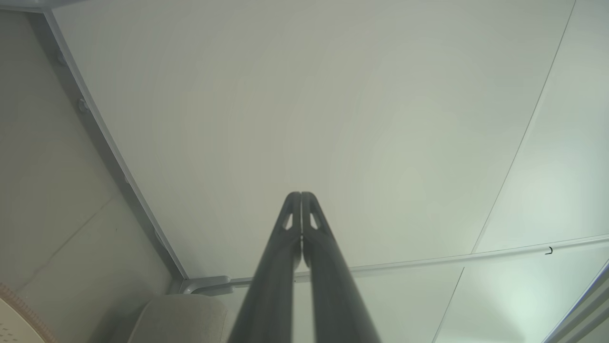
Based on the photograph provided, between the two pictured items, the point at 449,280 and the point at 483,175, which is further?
the point at 449,280

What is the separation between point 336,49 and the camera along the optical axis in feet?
1.721

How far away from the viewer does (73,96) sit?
574mm

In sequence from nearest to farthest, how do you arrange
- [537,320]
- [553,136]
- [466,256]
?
1. [553,136]
2. [466,256]
3. [537,320]

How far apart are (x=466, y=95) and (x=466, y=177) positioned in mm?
260

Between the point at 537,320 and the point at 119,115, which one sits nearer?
the point at 119,115

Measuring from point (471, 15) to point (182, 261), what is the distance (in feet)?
3.754

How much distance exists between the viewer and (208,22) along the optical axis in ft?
1.573

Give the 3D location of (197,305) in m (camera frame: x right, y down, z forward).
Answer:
(-0.291, 0.335, 0.618)

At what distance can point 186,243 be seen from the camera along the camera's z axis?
0.825 m

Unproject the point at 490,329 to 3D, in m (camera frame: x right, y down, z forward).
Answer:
(1.032, 0.824, 1.225)

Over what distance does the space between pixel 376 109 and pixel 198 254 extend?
790mm

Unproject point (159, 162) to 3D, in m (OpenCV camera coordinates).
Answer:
(-0.412, -0.055, 0.646)

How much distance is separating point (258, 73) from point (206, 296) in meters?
0.625

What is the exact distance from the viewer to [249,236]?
2.717 ft

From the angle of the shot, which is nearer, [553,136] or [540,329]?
[553,136]

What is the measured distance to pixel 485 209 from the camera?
30.60 inches

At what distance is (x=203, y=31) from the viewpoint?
488 mm

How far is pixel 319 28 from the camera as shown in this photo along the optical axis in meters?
0.501

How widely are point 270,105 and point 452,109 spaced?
0.476 meters

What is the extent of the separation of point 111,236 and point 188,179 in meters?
0.280

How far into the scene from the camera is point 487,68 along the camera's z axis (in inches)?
21.54

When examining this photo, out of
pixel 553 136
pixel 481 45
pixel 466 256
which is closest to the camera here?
pixel 481 45
